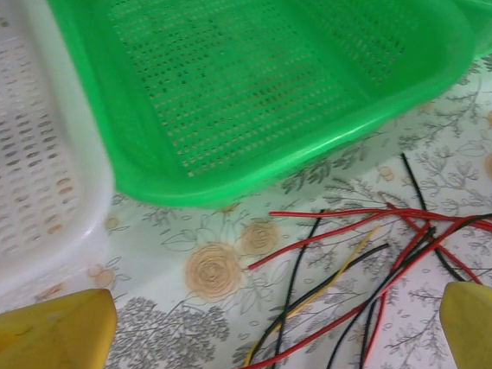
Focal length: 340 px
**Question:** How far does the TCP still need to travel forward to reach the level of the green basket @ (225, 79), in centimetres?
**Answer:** 26.8 centimetres

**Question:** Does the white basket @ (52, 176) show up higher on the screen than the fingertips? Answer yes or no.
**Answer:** yes

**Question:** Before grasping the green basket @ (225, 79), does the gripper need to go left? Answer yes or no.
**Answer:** yes

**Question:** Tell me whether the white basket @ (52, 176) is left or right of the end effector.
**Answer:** left

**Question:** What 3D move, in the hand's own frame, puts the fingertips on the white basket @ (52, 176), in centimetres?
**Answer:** left by 18.1 centimetres; down by 4.5 centimetres; forward by 17.6 centimetres

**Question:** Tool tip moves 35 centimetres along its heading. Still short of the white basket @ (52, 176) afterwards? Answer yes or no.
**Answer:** no

